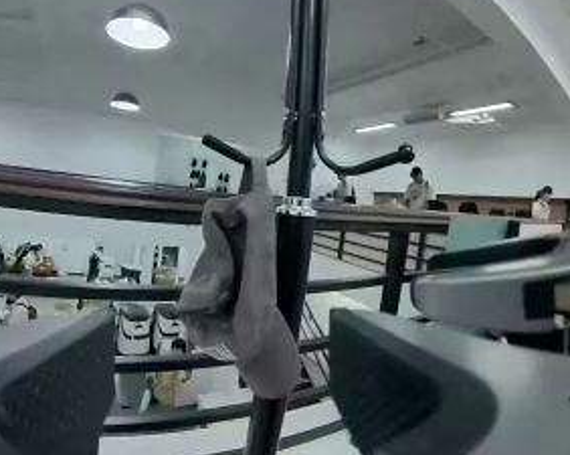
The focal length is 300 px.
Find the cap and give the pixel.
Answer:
(247, 298)

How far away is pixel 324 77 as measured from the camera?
378 millimetres

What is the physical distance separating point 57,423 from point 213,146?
1.025ft

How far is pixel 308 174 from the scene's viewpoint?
39.1cm

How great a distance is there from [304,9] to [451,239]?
2.839 feet

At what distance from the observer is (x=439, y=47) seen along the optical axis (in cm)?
359.3

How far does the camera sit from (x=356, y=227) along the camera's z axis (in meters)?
0.870

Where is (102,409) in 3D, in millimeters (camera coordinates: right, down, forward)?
(-53, 59, 80)

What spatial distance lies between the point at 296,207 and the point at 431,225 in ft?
2.567

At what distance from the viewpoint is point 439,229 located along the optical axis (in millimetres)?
1044

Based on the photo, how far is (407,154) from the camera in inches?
12.92

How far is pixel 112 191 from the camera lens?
0.534 metres

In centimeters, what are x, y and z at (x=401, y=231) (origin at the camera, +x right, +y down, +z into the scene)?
(36.7, 1.9, 97.6)

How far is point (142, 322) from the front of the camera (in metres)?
5.334

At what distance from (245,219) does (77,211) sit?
400 mm
